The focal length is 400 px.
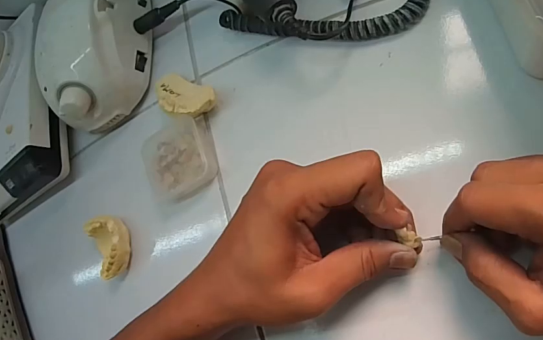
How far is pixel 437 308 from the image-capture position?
0.752 ft

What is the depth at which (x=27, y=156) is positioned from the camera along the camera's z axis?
1.101 ft

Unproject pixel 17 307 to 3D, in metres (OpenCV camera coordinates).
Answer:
(-0.344, 0.161, 0.430)

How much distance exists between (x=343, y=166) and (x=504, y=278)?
10.1 centimetres

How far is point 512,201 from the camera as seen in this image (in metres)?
0.156

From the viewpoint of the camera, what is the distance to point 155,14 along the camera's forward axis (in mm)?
326

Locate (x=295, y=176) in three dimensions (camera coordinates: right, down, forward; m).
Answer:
(0.012, 0.003, 0.200)

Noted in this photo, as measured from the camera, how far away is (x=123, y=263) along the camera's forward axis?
1.075ft

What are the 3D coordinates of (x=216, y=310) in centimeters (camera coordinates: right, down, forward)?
(-3.3, 7.9, 21.9)

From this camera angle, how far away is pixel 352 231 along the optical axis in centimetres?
24.3

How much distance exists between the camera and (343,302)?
0.834 ft

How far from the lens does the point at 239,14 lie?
30.9 cm

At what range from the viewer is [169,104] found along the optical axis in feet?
1.042
